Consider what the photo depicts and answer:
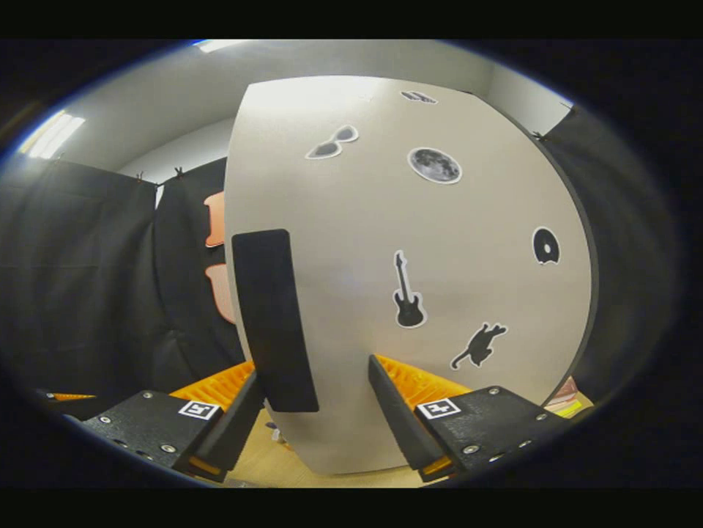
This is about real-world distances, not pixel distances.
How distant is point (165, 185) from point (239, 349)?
101.2 centimetres

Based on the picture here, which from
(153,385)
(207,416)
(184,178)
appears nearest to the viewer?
(207,416)

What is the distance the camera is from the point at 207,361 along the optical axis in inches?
30.15

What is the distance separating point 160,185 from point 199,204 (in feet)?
1.077

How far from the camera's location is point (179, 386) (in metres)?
0.656

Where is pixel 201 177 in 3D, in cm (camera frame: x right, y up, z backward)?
(-73.0, 50.3, -91.8)

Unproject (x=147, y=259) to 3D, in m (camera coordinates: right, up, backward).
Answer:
(-0.914, 0.029, -0.758)

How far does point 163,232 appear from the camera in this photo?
0.814 meters

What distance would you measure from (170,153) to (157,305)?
46.86 inches

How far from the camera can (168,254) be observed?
794 mm

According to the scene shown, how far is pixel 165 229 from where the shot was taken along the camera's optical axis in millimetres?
821

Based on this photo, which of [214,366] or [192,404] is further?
[214,366]

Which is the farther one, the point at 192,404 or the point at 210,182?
the point at 210,182

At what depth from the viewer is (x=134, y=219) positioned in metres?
0.779

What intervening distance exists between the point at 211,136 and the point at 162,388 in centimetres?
174.3

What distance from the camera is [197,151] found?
1124 mm

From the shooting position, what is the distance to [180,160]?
42.67 inches
